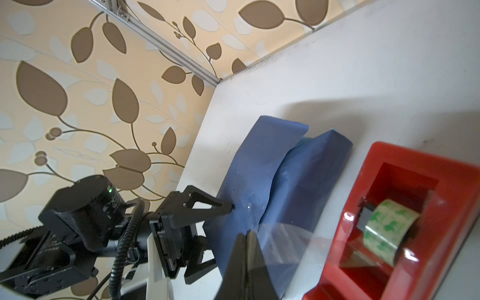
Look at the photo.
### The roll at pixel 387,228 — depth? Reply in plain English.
The z-distance from the camera to the roll at pixel 387,228 is 11.3 cm.

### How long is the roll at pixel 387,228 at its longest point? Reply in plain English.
End to end, the roll at pixel 387,228 spans about 3.8 cm.

